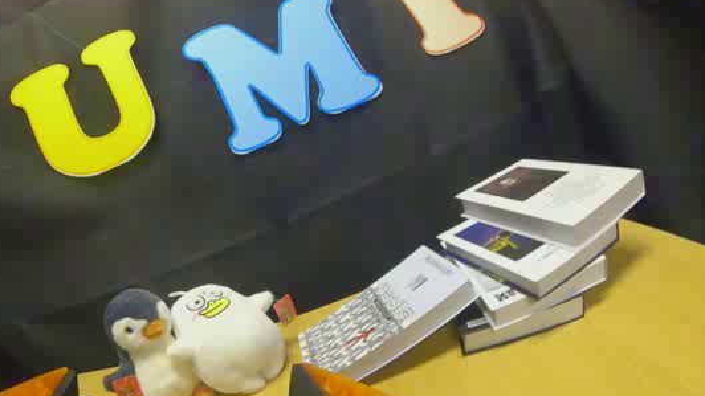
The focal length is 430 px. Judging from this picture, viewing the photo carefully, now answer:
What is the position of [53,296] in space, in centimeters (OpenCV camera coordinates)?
(-64.4, 26.0, 77.3)

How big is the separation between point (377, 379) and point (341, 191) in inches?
18.80

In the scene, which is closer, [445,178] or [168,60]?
[168,60]

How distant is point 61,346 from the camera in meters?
0.784

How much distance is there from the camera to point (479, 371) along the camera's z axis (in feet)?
1.558

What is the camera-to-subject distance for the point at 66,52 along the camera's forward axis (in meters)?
0.742

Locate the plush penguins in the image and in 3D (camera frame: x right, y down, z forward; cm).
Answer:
(198, 345), at (-19.8, 23.3, 53.6)

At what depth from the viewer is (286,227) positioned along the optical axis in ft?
2.911

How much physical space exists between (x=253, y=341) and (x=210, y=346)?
0.062 m

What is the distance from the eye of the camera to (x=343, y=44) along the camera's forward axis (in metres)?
0.873

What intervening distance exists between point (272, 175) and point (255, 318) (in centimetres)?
38.1

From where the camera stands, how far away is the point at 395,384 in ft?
1.647

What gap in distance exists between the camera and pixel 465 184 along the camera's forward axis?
0.956 meters

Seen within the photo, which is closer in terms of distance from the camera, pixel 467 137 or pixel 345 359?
pixel 345 359

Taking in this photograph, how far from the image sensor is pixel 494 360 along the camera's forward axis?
484 mm

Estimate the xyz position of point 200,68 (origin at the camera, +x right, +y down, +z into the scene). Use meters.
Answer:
(-0.293, -0.309, 0.815)

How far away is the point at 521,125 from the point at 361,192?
1.424ft
